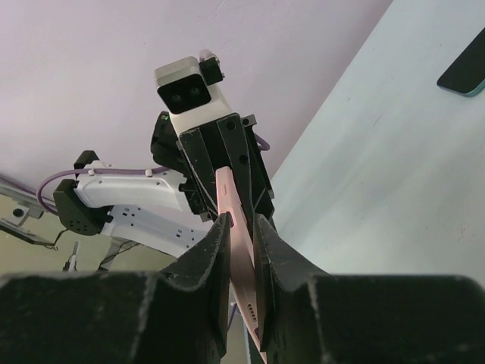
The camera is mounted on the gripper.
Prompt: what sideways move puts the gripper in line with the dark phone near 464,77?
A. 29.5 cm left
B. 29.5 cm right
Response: B

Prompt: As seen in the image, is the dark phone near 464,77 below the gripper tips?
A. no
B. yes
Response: A

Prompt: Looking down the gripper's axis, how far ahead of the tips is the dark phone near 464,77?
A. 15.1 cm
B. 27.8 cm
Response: B

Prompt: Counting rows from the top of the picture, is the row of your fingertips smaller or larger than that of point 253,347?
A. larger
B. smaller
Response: B

